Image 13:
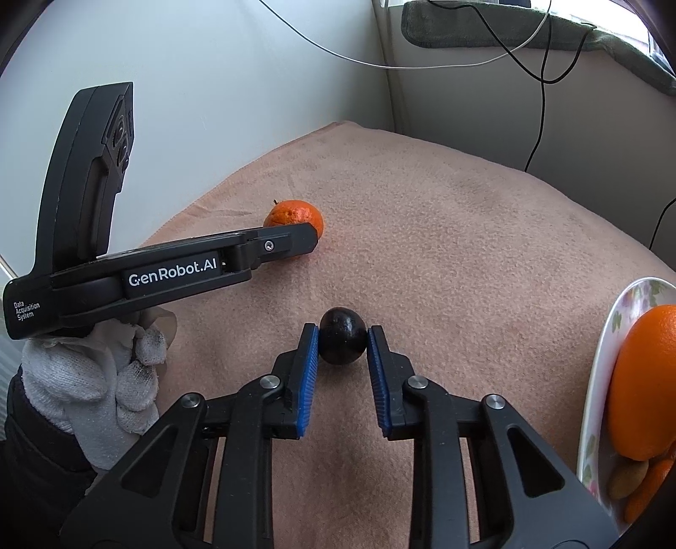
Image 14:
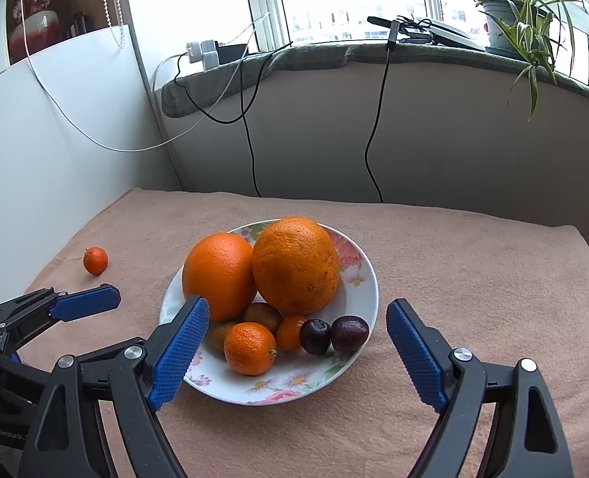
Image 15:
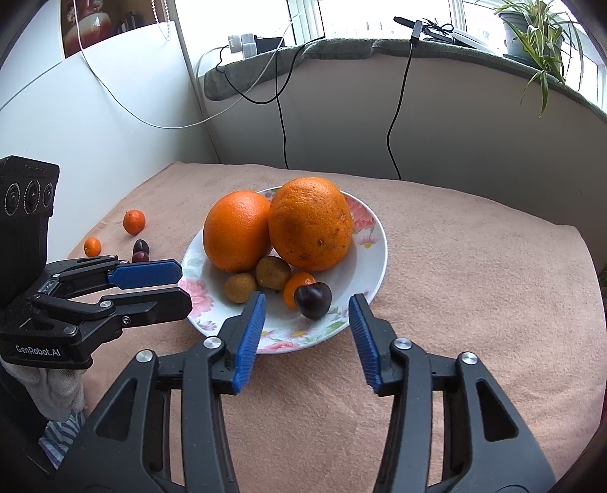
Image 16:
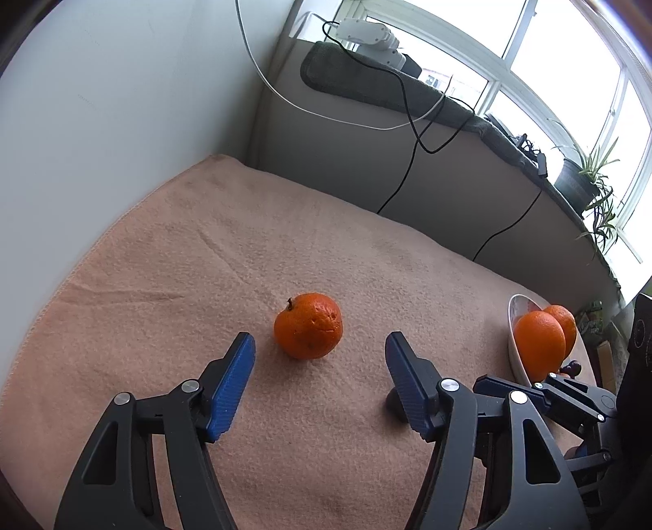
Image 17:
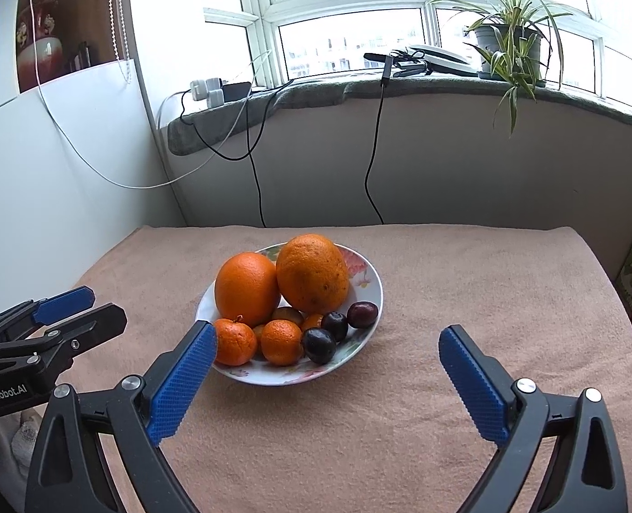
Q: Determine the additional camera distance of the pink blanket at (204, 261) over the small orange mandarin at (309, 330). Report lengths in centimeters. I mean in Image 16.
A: I'd say 4.2 centimeters.
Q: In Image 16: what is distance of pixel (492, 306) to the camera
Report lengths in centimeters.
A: Estimated at 26.2 centimeters.
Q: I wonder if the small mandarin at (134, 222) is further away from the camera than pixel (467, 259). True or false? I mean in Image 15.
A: True
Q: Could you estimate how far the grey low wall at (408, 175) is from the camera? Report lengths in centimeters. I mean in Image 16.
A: Depth: 39.0 centimeters.
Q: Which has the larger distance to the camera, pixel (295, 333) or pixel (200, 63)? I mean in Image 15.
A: Pixel (200, 63), I'd say.
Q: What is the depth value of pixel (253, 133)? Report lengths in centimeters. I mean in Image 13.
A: 28.2 centimeters from the camera.
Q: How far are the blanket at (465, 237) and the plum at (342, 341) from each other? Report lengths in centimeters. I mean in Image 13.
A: About 11.3 centimeters, straight-line.
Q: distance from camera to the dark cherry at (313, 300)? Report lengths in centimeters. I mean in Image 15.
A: Around 14.2 centimeters.
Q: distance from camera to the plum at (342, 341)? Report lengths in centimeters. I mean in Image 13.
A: That's 11.7 centimeters.
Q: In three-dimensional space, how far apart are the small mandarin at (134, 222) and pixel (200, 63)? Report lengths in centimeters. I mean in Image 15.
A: Around 46.5 centimeters.
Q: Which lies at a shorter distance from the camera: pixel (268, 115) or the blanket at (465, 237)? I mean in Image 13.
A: The nearer one is the blanket at (465, 237).
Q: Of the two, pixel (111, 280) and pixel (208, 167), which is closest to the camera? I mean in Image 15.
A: Pixel (111, 280) is the nearer one.
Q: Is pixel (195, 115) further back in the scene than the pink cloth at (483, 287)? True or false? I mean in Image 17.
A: True
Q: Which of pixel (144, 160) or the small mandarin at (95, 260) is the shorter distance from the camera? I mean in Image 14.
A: Closer: the small mandarin at (95, 260)
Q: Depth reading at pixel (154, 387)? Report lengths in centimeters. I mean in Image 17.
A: About 6.7 centimeters.
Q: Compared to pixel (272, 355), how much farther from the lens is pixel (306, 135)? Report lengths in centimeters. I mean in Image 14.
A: 25.7 centimeters.
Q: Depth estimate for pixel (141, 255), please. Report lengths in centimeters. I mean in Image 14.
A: Around 31.7 centimeters.
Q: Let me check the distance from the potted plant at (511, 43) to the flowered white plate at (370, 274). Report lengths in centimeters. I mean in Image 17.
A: Around 35.7 centimeters.
